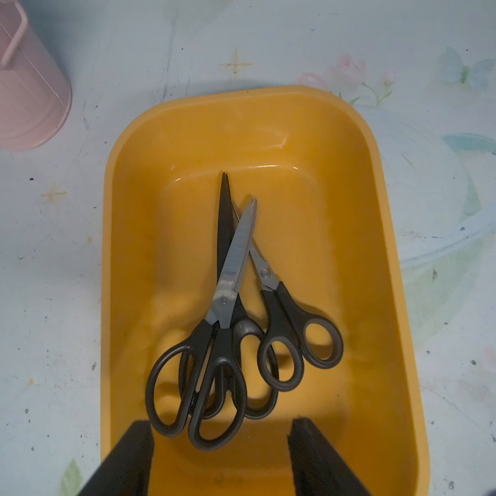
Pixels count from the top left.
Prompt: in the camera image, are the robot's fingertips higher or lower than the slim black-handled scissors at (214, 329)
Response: The robot's fingertips are lower in the camera image.

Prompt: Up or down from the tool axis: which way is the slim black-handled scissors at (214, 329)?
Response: The gripper should go down.

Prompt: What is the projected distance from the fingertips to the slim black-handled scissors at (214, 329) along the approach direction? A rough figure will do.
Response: About 9 cm along the axis.

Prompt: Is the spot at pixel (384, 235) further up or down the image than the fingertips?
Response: In the image, the spot at pixel (384, 235) appears further up.

